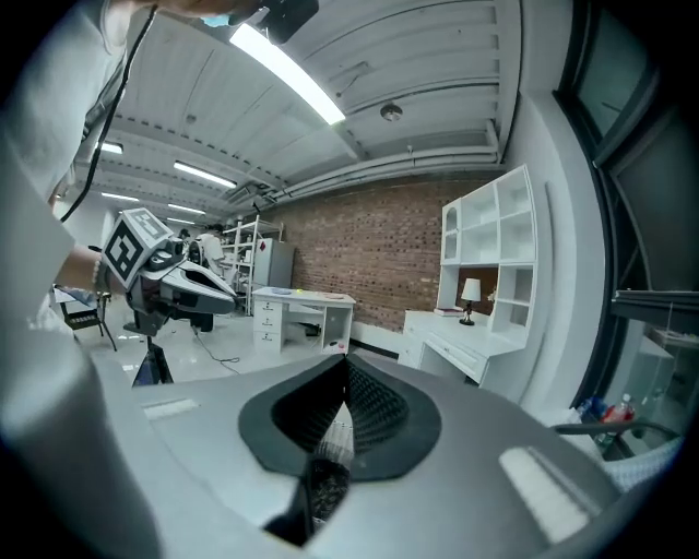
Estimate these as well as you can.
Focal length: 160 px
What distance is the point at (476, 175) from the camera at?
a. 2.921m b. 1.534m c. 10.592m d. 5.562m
b

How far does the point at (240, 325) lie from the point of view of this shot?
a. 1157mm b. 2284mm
b

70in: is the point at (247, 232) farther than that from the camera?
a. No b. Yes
b

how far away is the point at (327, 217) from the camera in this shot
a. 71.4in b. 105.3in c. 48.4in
b

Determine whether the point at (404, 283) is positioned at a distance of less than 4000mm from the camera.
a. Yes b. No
a

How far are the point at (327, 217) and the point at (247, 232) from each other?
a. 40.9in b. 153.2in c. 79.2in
c

